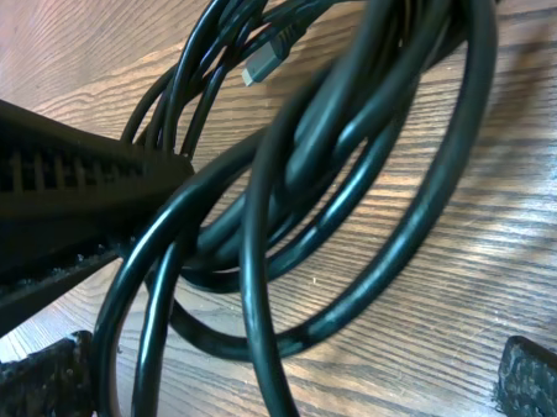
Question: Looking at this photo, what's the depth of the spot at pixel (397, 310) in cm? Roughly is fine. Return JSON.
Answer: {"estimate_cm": 15}

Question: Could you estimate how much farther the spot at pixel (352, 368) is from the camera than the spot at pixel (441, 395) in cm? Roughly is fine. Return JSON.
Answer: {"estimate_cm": 3}

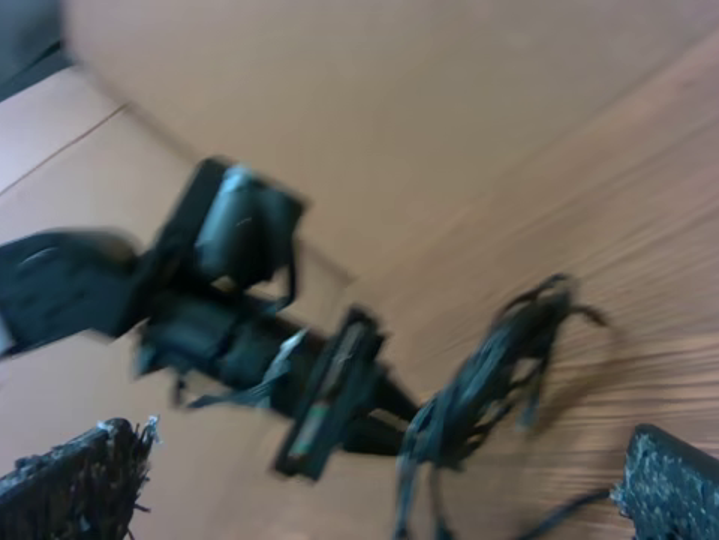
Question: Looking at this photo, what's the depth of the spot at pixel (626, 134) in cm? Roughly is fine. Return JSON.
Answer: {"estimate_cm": 50}

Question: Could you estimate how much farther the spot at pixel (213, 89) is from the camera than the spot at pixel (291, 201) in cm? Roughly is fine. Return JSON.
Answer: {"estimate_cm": 62}

